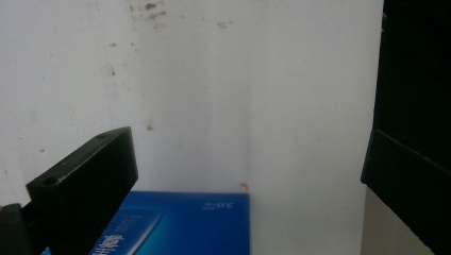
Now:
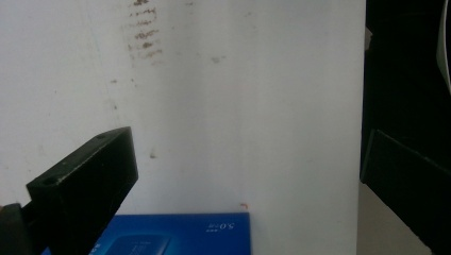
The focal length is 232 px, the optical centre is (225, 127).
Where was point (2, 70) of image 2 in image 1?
out of view
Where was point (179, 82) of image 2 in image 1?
[182, 48]
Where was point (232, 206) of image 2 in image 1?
[231, 186]
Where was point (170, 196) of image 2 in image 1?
[166, 172]
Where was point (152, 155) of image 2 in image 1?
[150, 127]
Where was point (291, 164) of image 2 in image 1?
[297, 143]
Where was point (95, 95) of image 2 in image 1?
[92, 58]
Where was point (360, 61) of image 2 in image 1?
[377, 32]
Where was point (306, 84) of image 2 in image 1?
[318, 56]
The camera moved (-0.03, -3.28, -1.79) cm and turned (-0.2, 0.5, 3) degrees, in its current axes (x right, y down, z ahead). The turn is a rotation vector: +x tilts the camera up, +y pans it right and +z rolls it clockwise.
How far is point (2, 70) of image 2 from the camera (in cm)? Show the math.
In image 1: out of view, so can't triangulate
Estimated depth: about 28.4 cm
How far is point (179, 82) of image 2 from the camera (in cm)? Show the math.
In image 1: (182, 48)
Lens distortion: small
Without the rotation = (182, 48) rotated by (0.2, -0.5, -3) degrees = (176, 49)
Parallax in y = 49 - 82 = -33 px
Pixels from centre = 49 - 127 = -78 px
Depth = (focal length * move down - pixels from centre * move ahead) / parallax = (232 * (-3.28) - (-78) * (-1.79)) / (-33) = (-760.96 - 139.62) / (-33) = -900.58 / (-33) = 27.3 cm
